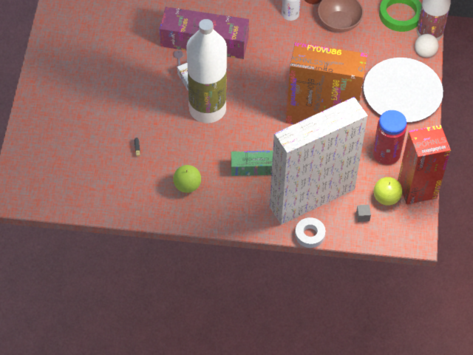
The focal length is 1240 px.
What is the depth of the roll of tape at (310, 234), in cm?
289.3
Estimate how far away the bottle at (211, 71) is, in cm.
281.5
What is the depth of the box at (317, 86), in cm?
276.9
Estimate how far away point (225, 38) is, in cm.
296.2
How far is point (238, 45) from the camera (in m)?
2.975
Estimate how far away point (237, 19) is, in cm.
299.2
